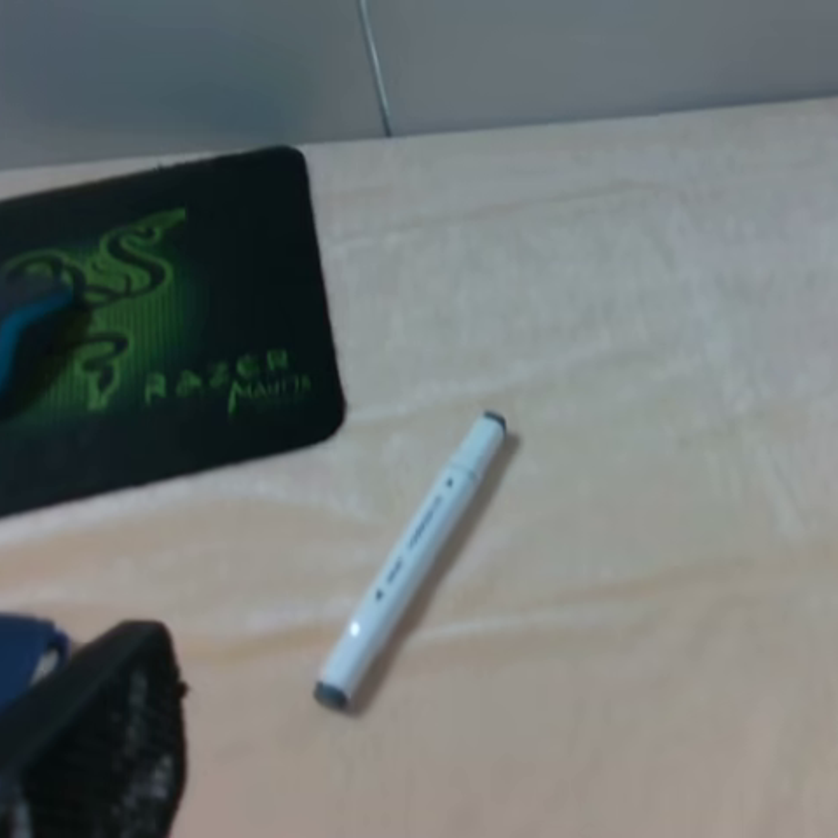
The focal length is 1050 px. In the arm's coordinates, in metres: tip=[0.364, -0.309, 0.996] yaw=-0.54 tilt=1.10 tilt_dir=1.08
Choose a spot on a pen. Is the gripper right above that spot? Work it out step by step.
Pen: at (374, 620)
Where the gripper would land: below the picture
Gap right in the picture ~ -0.093 m
Gap up in the picture ~ 0.157 m
Picture right, in the arm's axes = (cos(yaw), sin(yaw)) = (cos(-0.54), sin(-0.54)) = (0.858, -0.514)
Picture up, in the arm's axes = (-sin(yaw), cos(yaw)) = (0.514, 0.858)
Move = gap right * picture right + gap up * picture up = -0.093 * (0.858, -0.514) + 0.157 * (0.514, 0.858) = (0.001, 0.183) m
New position = tip + move = (0.364, -0.309) + (0.001, 0.183) = (0.365, -0.126) m
Length of the move = sqrt(0.001**2 + 0.183**2) = 0.183 m
Lined up (within 0.02 m)? 0.183 >= 0.02, so no
